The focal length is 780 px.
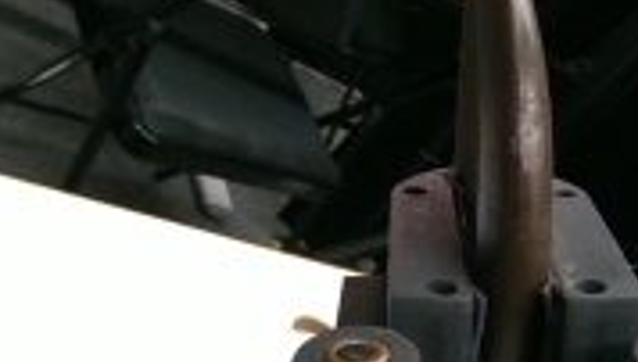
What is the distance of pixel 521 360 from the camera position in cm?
8.5

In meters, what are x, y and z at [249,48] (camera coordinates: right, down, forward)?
(-0.111, -0.220, 1.358)

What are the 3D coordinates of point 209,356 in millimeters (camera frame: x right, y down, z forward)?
(-60, 100, 445)

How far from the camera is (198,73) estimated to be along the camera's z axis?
1.185m

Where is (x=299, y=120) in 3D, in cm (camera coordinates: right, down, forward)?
(-2.7, -9.6, 129.2)

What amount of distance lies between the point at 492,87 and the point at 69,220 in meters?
0.436

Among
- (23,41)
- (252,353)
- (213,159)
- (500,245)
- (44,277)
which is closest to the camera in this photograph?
(500,245)

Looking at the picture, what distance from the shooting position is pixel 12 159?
1.430m

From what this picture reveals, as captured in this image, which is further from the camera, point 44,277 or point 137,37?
point 137,37

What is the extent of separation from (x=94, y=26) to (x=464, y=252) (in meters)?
1.118

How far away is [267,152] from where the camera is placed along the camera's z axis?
116.3 centimetres

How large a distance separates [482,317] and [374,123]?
1.212 m

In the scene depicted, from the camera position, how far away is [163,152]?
3.487 ft

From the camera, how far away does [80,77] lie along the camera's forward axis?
168.6 centimetres

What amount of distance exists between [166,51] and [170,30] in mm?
66

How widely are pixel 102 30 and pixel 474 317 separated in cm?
109.9

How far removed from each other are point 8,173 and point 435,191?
138.3 cm

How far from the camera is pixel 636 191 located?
4.473ft

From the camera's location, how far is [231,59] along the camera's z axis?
128.1 centimetres

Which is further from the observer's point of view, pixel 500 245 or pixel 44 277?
pixel 44 277

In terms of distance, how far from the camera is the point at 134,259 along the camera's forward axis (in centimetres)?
49.7

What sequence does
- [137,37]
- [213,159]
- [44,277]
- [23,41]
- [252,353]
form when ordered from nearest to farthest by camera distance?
[44,277] < [252,353] < [137,37] < [213,159] < [23,41]

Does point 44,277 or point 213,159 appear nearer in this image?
point 44,277
